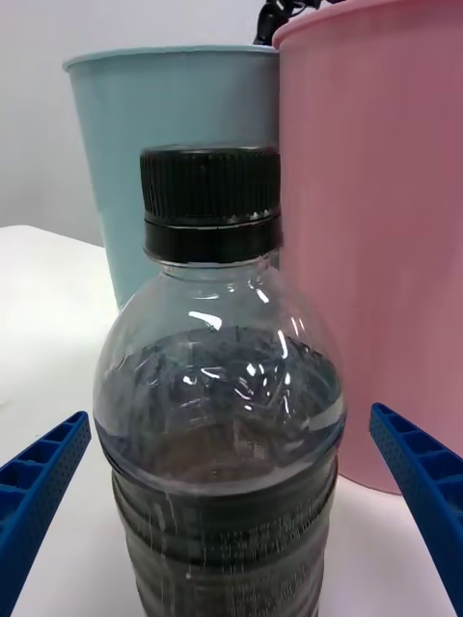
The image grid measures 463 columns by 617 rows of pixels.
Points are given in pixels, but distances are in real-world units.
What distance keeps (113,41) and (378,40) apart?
1.571 m

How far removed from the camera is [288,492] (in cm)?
8.5

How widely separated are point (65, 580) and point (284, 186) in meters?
0.215

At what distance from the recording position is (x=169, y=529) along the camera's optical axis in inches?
3.40

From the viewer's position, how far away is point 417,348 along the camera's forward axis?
0.532 feet

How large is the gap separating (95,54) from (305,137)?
0.425 feet

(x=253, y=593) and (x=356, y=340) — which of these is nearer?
(x=253, y=593)

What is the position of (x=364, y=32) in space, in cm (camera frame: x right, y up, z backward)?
(4.6, 9.3, -12.5)

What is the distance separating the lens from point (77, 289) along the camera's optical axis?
47.2cm

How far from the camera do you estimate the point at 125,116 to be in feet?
0.689

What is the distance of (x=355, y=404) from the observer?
0.191 m

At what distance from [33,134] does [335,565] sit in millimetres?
1445

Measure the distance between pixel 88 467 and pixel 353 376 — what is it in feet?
0.545

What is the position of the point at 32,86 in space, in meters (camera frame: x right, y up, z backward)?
(-0.622, 0.718, -1.190)

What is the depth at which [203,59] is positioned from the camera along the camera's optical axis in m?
0.192

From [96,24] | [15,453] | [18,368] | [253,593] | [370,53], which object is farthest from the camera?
[96,24]

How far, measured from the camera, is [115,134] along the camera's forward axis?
219 mm

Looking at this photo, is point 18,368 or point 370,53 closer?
point 370,53

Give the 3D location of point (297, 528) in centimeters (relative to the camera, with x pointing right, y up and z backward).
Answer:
(1.7, -5.3, -9.2)

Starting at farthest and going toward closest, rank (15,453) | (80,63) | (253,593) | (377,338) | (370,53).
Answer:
(15,453), (80,63), (377,338), (370,53), (253,593)

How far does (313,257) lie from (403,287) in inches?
1.70

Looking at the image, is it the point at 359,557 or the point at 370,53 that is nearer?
the point at 370,53

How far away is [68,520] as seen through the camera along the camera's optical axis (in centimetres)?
20.0
